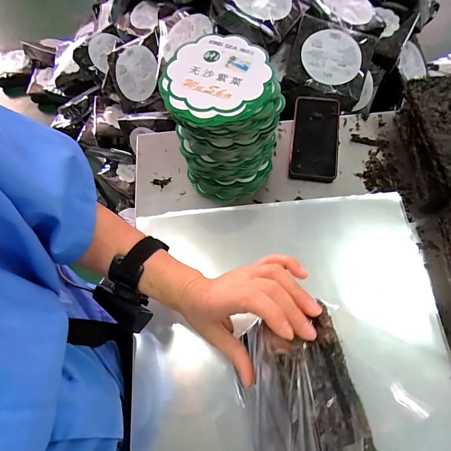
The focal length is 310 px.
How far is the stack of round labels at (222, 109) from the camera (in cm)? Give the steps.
Edges: (219, 34), (219, 202)
Real span: about 25.0 cm
Span in pixels = 202 - 34 = 168 px
Depth = focal length * real span / span in pixels = 310 * 25.0 / 168 = 46.1 cm
